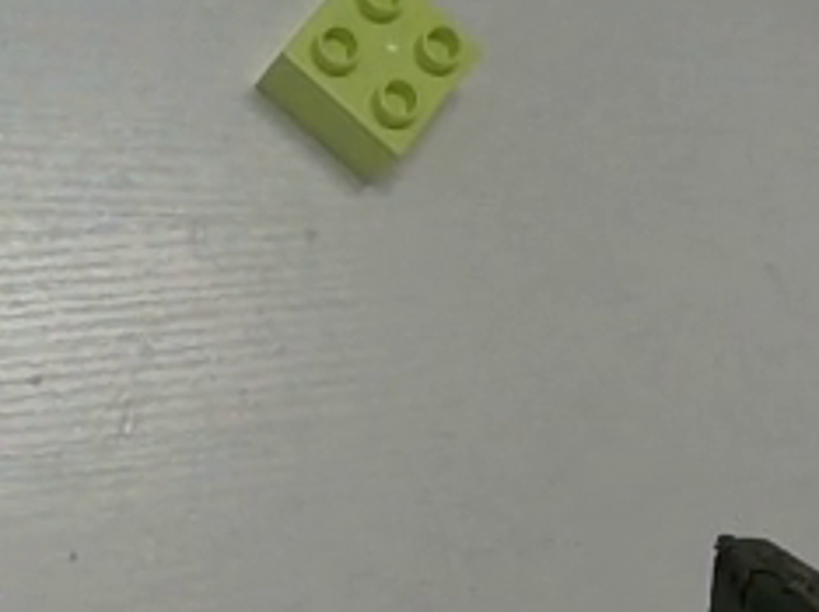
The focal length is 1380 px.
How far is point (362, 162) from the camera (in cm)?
28.7
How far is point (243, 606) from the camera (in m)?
0.27
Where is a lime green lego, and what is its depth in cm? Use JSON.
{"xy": [372, 68], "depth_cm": 27.7}
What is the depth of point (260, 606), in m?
0.27
